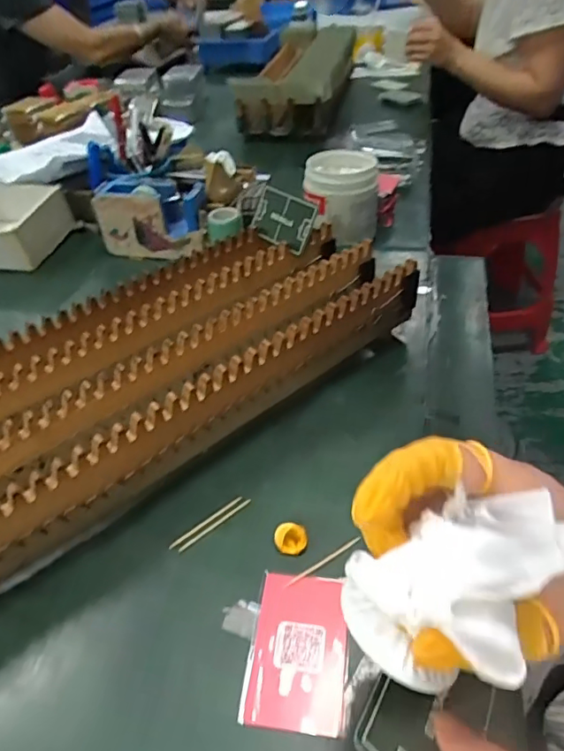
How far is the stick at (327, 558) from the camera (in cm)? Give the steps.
Opposite edges: (286, 586), (360, 538)
Actual size: about 5.9 cm
Apparent size = sqrt((360 - 286)^2 + (586 - 538)^2) = 88 px
Focal length: about 530 px
Distance = focal length * actual size / apparent size = 530 * 5.9 / 88 = 35.5 cm
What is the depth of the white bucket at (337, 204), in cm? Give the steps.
Opposite edges: (340, 149), (340, 248)
Actual size: about 13.1 cm
Apparent size = 248 - 149 = 99 px
Distance = focal length * actual size / apparent size = 530 * 13.1 / 99 = 70.1 cm
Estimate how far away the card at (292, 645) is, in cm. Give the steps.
Opposite edges: (310, 577), (289, 732)
Actual size: about 9.3 cm
Apparent size = sqrt((310 - 289)^2 + (732 - 577)^2) = 156 px
Distance = focal length * actual size / apparent size = 530 * 9.3 / 156 = 31.6 cm
